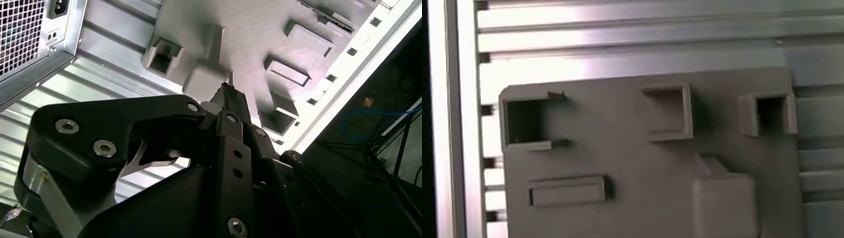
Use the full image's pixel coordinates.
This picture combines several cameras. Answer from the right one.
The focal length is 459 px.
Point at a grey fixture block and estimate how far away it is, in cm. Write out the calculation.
Location: (648, 200)
Endpoints: (508, 218), (801, 194)
Size in the image = sqrt((801 - 508)**2 + (218 - 194)**2) = 294 px
True size ~ 21.7 cm
Depth = focal length * true size / size in the image = 459 * 21.7 / 294 = 33.9 cm
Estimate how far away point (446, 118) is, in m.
0.339
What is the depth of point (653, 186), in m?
0.335
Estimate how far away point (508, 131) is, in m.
0.300
